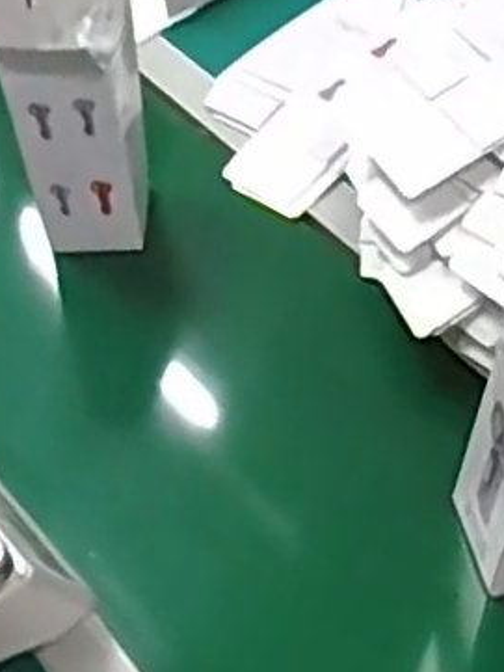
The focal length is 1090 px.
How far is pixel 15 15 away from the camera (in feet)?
2.367

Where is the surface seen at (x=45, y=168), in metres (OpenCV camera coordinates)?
(-0.143, -0.115, 0.758)

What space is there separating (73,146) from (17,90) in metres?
0.057

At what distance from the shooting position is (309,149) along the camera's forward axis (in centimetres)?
86.9

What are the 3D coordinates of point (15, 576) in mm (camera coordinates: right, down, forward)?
(-120, 122, 540)

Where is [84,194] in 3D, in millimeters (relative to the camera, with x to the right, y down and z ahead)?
(-119, -100, 781)

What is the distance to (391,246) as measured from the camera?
738 millimetres

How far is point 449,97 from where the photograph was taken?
0.748m

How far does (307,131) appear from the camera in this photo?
87.9 centimetres

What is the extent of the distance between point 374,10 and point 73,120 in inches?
13.27

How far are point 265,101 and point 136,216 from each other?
16.5cm

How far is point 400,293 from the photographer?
73.4 centimetres

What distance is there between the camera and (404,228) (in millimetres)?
730

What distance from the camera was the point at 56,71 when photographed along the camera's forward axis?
70.2 cm

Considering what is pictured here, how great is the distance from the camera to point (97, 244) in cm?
81.2
